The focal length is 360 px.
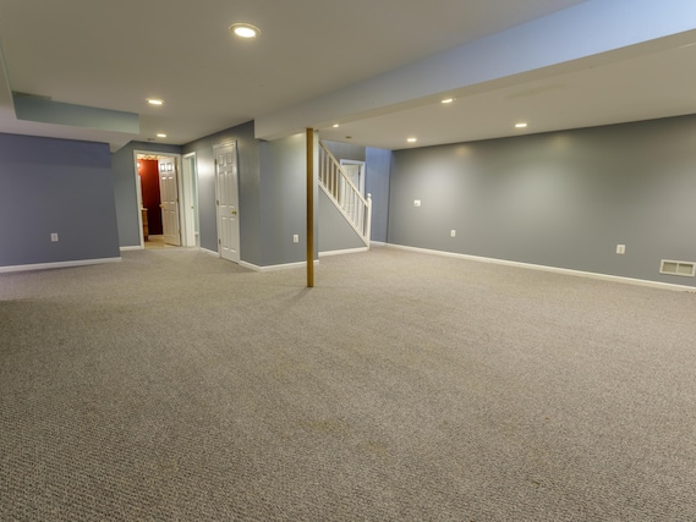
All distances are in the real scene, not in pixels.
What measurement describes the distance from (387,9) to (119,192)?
6811 millimetres

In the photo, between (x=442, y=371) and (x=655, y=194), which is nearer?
(x=442, y=371)

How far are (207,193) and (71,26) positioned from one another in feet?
15.2

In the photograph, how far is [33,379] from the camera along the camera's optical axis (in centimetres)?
217

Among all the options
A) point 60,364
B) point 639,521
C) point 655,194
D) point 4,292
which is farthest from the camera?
point 655,194

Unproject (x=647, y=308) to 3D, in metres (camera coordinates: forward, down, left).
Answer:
(4.04, 0.52, -3.27)

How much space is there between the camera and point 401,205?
7965 millimetres

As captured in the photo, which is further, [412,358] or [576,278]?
[576,278]

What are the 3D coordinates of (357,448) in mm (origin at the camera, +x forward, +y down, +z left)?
(1692, 886, -43)

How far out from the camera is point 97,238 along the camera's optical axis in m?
5.87

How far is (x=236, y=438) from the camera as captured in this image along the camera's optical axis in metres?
1.72

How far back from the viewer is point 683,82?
11.0 ft

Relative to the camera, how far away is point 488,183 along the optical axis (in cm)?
654

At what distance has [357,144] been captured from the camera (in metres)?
7.26

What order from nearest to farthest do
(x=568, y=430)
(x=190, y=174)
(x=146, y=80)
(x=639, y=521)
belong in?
1. (x=639, y=521)
2. (x=568, y=430)
3. (x=146, y=80)
4. (x=190, y=174)

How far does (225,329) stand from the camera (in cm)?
309

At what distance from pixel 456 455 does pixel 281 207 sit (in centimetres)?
452

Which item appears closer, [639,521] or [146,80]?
[639,521]

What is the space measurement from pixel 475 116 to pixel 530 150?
6.09ft

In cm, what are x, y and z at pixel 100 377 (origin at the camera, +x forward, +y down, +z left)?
(223, 75, 160)

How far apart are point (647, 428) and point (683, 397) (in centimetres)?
55

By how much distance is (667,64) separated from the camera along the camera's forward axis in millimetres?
2908

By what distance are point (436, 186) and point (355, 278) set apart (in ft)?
10.6
